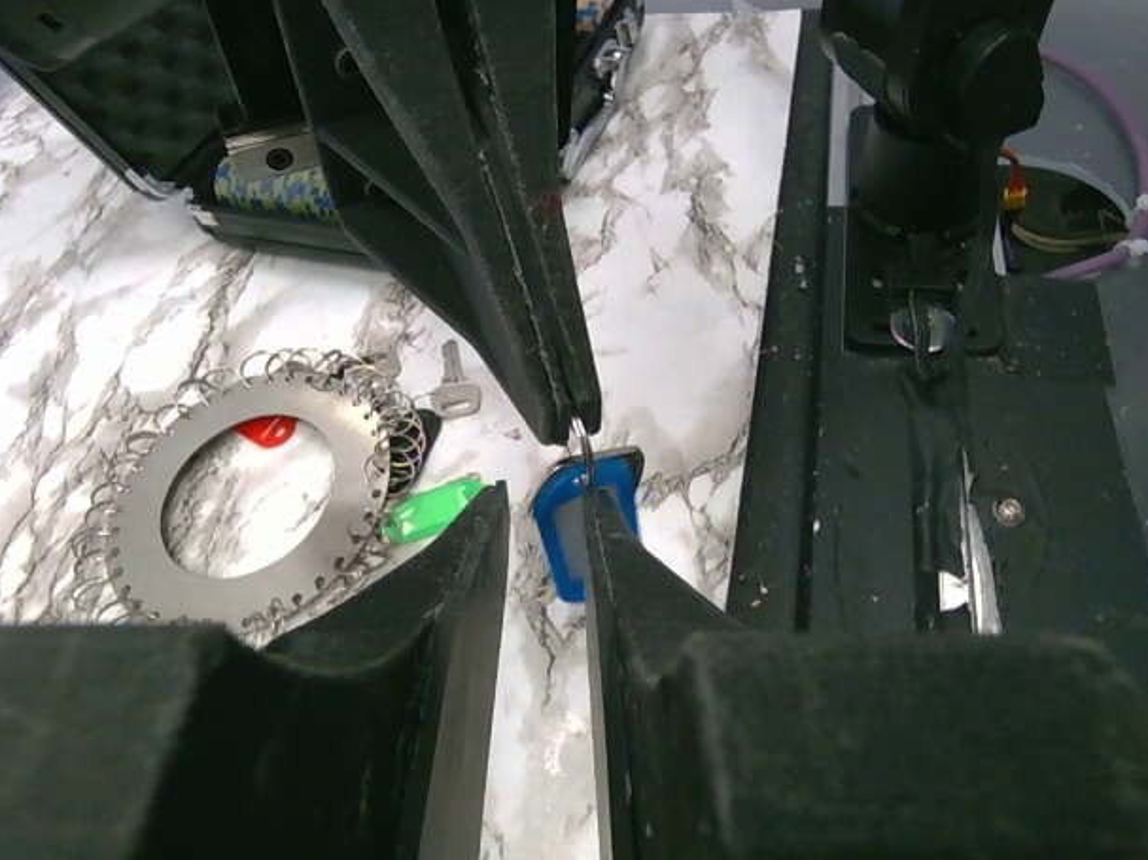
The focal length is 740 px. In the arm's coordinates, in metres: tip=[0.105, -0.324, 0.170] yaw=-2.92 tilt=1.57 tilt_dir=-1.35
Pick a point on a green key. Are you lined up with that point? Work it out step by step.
Green key: at (432, 511)
Where the gripper would land, going straight down: (544, 508)
Error right in the image ≈ -0.081 m
Error up in the image ≈ 0.097 m
Image right, in the arm's axes = (cos(yaw), sin(yaw)) = (cos(-2.92), sin(-2.92)) = (-0.976, -0.220)
Image up, in the arm's axes = (-sin(yaw), cos(yaw)) = (0.220, -0.976)
Move = error right × image right + error up × image up = -0.081 × (-0.976, -0.220) + 0.097 × (0.220, -0.976) = (0.100, -0.077) m
Target = tip + move = (0.105, -0.324) + (0.100, -0.077) = (0.205, -0.401) m
Distance to move = √(0.100² + (-0.077)²) = 0.126 m
Lined up (within 0.02 m)? 0.126 ≥ 0.02, so no
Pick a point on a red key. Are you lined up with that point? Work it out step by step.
Red key: at (265, 430)
Where the gripper would land, going straight down: (544, 508)
Error right in the image ≈ -0.176 m
Error up in the image ≈ 0.153 m
Image right, in the arm's axes = (cos(yaw), sin(yaw)) = (cos(-2.92), sin(-2.92)) = (-0.976, -0.220)
Image up, in the arm's axes = (-sin(yaw), cos(yaw)) = (0.220, -0.976)
Move = error right × image right + error up × image up = -0.176 × (-0.976, -0.220) + 0.153 × (0.220, -0.976) = (0.205, -0.111) m
Target = tip + move = (0.105, -0.324) + (0.205, -0.111) = (0.310, -0.435) m
Distance to move = √(0.205² + (-0.111)²) = 0.233 m
Lined up (within 0.02 m)? 0.233 ≥ 0.02, so no
